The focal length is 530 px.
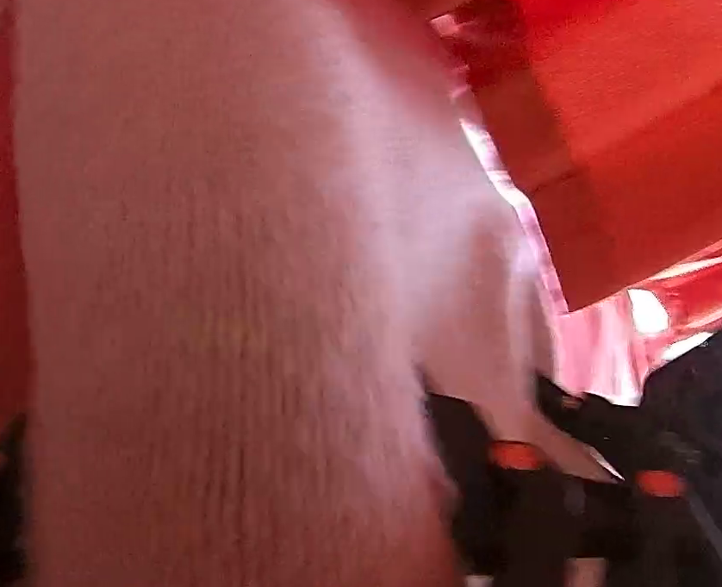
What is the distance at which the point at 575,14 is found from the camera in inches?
13.99

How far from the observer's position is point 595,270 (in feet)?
1.568

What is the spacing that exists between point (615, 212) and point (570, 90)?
5.07 inches

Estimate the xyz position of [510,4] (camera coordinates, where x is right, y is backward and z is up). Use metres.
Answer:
(0.138, -0.391, 0.233)

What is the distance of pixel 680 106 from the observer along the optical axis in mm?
366

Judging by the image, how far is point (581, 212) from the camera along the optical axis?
1.521 feet

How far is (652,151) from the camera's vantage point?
40.7cm

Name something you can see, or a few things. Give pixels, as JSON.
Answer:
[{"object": "white knit garment", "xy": [212, 138]}]

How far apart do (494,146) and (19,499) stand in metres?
0.438

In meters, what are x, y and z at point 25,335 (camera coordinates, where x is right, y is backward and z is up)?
(-0.082, -0.114, -0.013)

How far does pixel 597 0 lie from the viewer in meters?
0.341

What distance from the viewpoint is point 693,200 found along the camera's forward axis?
1.345 ft

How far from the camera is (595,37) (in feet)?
1.154
